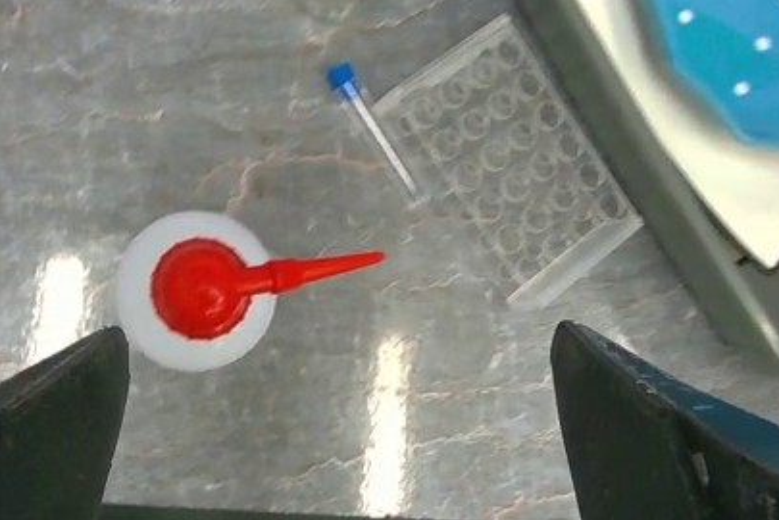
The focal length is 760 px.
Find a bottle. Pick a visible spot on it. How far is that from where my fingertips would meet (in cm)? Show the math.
Where the fingertips would meet: pixel (339, 340), depth: about 14.9 cm
Bottle: pixel (197, 282), depth: about 22.8 cm
Ahead = object depth - fingertip depth = 22.8 - 14.9 = 7.9 cm
Right of the fingertips: about -4.4 cm
Down from the fingertips: about -0.8 cm
Straight-line distance = sqrt(ahead^2 + right^2 + down^2) = sqrt(7.9^2 + (-4.4)^2 + (-0.8)^2) = 9.1 cm
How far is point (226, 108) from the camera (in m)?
0.38
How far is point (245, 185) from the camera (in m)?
0.38
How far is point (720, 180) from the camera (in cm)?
40.5
